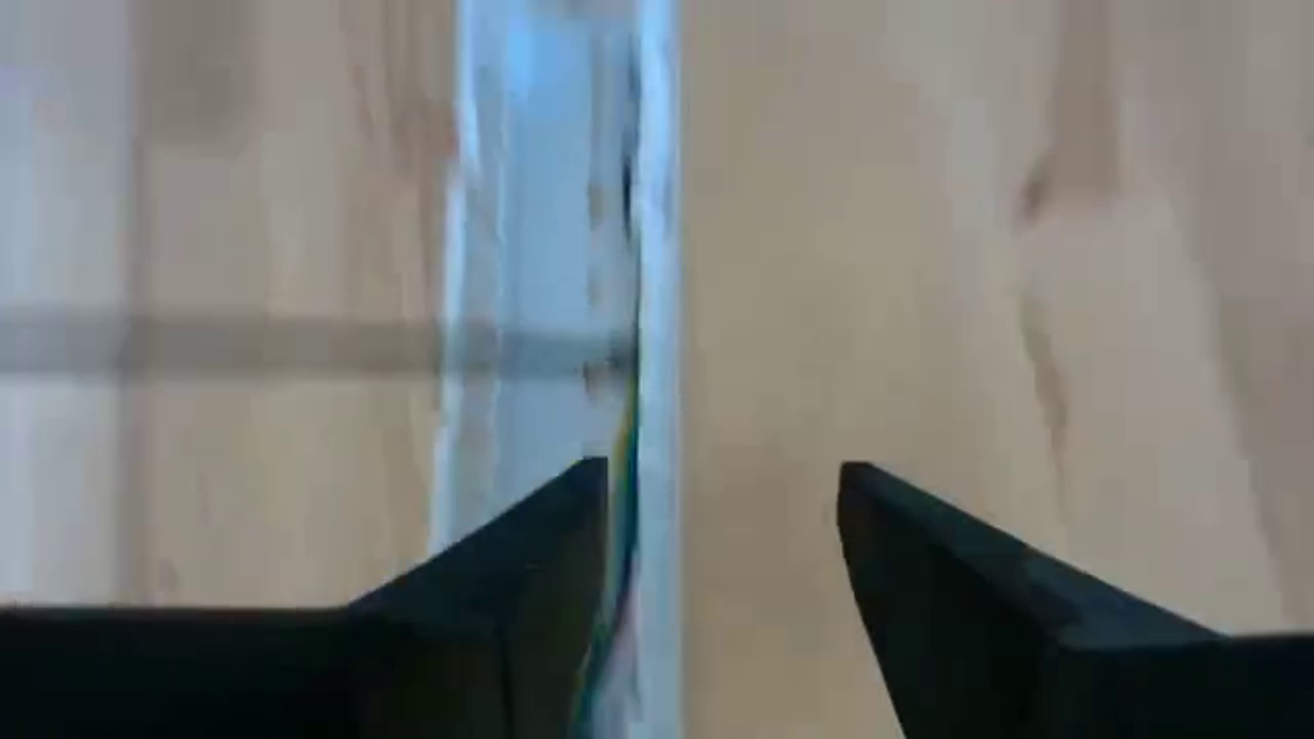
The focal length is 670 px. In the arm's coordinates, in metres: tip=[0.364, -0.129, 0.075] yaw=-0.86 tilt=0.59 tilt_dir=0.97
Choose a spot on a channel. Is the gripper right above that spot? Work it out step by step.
Channel: pixel (547, 308)
Going straight down, the gripper lands at: (745, 503)
Gap right in the image ≈ -0.056 m
Gap up in the image ≈ 0.056 m
Image right, in the arm's axes = (cos(yaw), sin(yaw)) = (cos(-0.86), sin(-0.86)) = (0.652, -0.758)
Image up, in the arm's axes = (-sin(yaw), cos(yaw)) = (0.758, 0.652)
Move = gap right × image right + gap up × image up = -0.056 × (0.652, -0.758) + 0.056 × (0.758, 0.652) = (0.006, 0.079) m
Goal = tip + move = (0.364, -0.129) + (0.006, 0.079) = (0.370, -0.050) m
Distance to move = √(0.006² + 0.079²) = 0.079 m
Lined up (within 0.02 m)? 0.079 ≥ 0.02, so no
